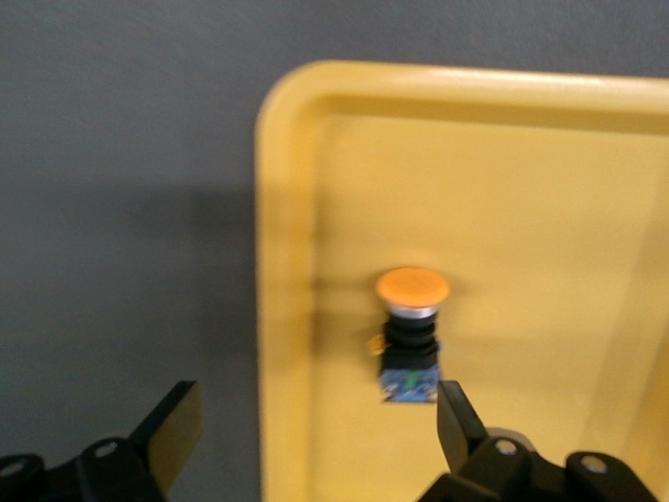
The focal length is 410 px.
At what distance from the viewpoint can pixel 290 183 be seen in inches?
8.05

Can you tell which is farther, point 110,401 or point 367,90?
point 110,401

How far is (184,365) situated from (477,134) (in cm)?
23.8

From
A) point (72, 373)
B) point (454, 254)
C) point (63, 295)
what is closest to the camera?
point (454, 254)

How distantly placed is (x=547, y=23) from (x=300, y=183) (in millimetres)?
144

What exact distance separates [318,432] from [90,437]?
18.0 cm

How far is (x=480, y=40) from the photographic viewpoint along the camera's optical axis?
0.656 ft

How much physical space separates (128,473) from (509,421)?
249 mm

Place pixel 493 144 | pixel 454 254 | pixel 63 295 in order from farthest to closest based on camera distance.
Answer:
pixel 63 295 > pixel 454 254 > pixel 493 144

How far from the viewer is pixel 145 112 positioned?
22.6 cm

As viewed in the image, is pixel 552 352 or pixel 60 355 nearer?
pixel 552 352

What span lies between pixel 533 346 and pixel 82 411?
1.064 ft

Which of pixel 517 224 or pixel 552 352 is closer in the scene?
pixel 517 224

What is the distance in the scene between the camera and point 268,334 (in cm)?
23.2

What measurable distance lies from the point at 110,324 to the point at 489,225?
0.832ft

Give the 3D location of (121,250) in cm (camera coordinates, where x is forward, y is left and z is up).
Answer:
(25.6, 13.7, 0.1)

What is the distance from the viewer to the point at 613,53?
0.20 metres

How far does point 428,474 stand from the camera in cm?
29.0

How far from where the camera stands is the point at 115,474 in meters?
0.09

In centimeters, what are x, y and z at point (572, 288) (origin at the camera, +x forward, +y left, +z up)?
(23.5, -13.7, -2.1)

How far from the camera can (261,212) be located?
0.680ft

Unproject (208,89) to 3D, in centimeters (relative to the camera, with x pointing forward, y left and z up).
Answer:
(21.9, 7.0, 8.9)

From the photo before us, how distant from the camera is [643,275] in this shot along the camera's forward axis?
22.9cm
